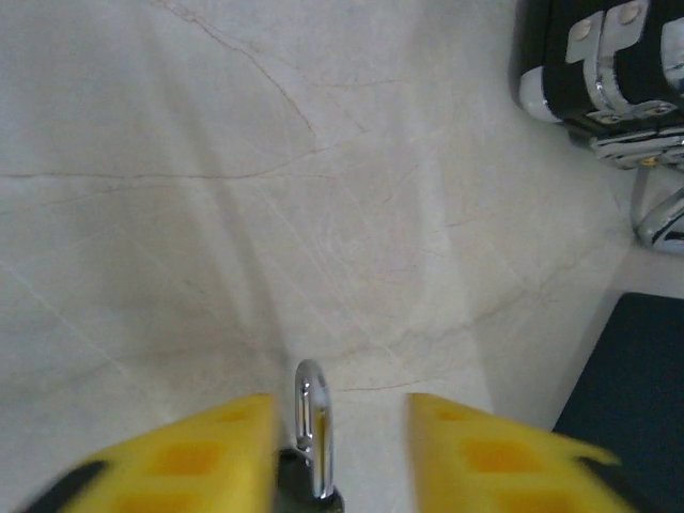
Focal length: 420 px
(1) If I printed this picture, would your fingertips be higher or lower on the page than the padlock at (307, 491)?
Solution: In the picture, the fingertips appear higher than the padlock at (307, 491).
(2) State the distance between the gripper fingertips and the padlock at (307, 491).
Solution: About 2.1 cm straight-line.
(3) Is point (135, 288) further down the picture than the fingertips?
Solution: No.
